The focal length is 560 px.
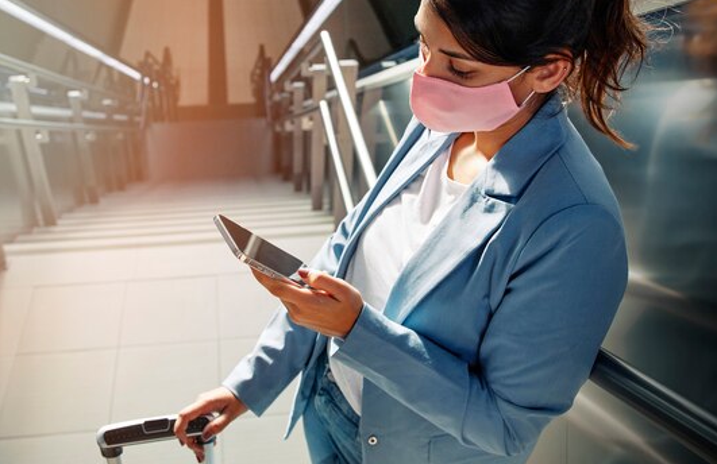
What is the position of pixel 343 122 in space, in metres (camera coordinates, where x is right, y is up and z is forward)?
(-0.09, 0.68, 3.45)

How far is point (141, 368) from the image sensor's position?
2505 mm

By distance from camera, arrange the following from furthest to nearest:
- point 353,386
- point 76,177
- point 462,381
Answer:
point 76,177 > point 353,386 > point 462,381

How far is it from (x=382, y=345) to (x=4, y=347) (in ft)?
7.97

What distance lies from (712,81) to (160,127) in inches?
289

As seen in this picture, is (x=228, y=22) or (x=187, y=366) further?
(x=228, y=22)

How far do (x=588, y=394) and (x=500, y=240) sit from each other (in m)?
0.89

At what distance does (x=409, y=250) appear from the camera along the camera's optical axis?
3.11ft

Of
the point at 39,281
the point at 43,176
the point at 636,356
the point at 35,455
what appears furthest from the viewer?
the point at 43,176

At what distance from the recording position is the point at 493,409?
789mm

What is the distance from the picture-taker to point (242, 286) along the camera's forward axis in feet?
9.85

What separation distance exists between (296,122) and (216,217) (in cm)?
468

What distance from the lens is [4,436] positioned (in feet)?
7.38

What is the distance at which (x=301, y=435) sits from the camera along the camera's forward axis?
2347 millimetres

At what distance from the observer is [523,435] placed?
2.64ft

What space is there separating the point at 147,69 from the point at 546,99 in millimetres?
5967

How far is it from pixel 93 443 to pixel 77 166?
13.0 ft

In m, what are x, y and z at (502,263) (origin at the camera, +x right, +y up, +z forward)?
(0.20, -0.04, 0.77)

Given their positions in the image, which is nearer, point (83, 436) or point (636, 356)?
point (636, 356)

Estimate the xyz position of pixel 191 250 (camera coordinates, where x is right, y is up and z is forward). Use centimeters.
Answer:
(-99, -11, 325)

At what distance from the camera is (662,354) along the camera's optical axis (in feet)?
4.10

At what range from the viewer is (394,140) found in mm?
3719

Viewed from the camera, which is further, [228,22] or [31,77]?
[228,22]
